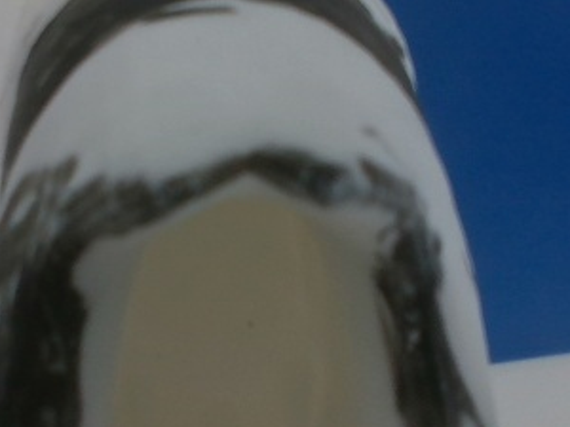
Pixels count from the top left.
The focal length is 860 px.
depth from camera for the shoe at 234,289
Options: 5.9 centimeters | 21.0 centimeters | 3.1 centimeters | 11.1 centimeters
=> 11.1 centimeters
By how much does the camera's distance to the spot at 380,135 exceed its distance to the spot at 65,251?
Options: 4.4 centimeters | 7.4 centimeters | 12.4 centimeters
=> 12.4 centimeters
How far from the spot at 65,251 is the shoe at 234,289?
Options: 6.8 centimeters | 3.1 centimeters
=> 3.1 centimeters
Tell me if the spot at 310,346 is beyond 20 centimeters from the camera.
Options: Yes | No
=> No
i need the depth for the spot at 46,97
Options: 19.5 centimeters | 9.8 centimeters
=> 19.5 centimeters
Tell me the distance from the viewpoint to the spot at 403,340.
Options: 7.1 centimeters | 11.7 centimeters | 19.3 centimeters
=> 19.3 centimeters
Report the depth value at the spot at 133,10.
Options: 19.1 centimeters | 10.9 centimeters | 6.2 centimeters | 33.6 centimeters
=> 19.1 centimeters
